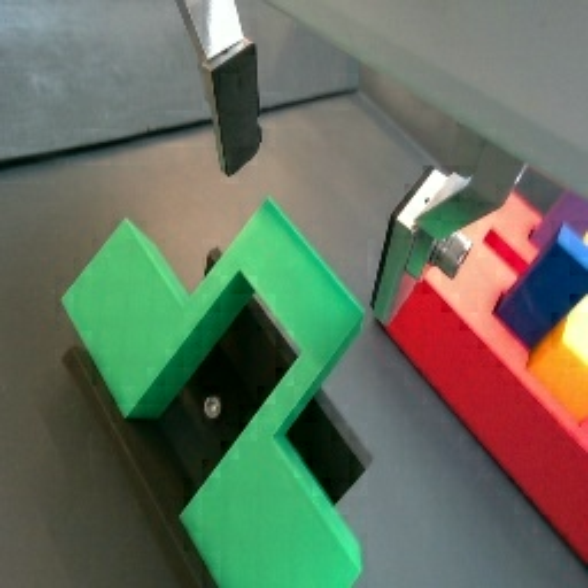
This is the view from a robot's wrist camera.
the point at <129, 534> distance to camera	165 mm
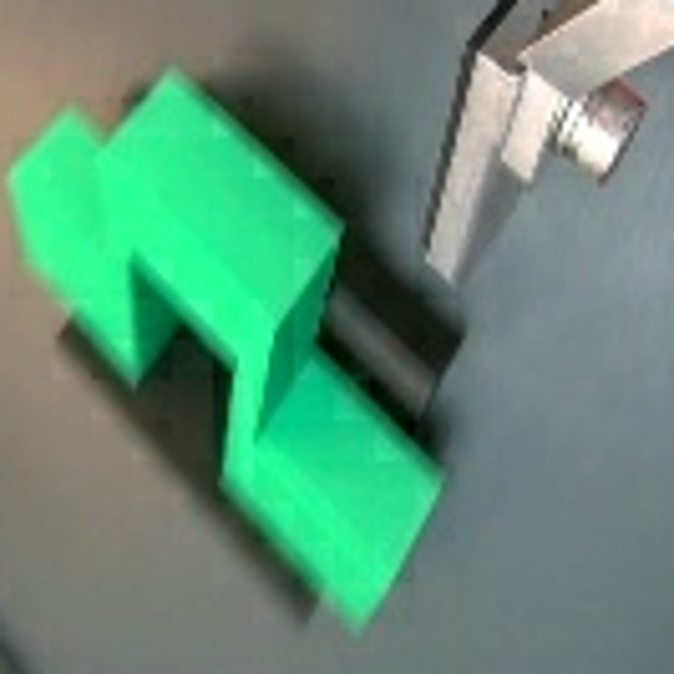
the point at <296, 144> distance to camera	286 mm
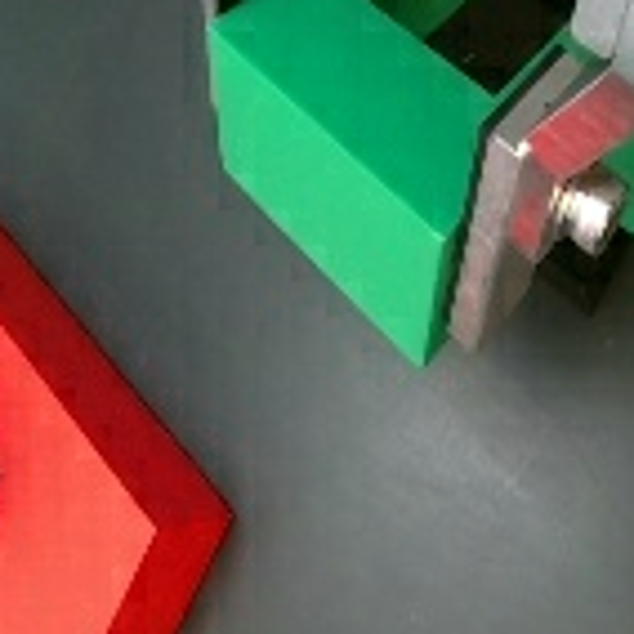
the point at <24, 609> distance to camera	241 mm
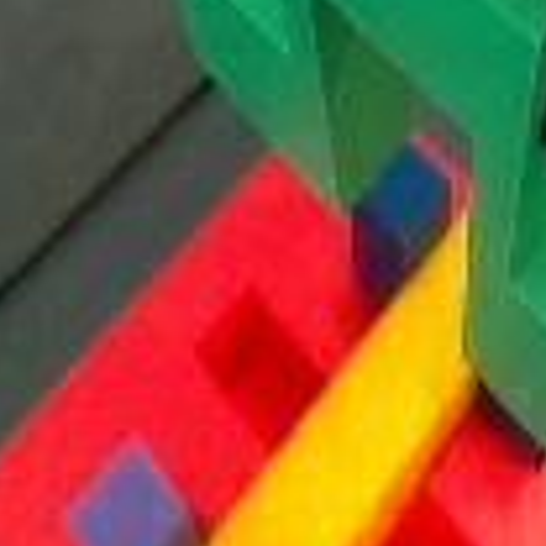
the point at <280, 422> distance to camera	397 mm
